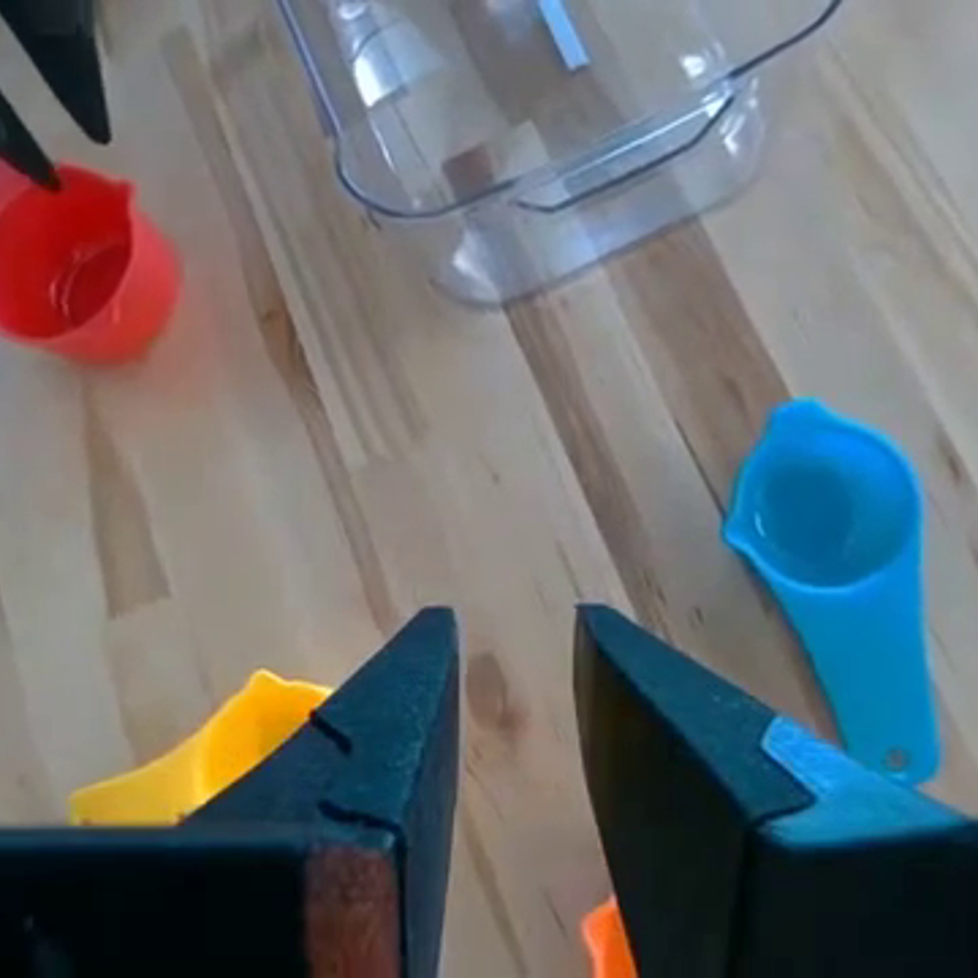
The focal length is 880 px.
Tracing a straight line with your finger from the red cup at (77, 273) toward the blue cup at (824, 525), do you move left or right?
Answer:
right
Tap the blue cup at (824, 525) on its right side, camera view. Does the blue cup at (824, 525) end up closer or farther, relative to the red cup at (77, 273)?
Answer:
closer
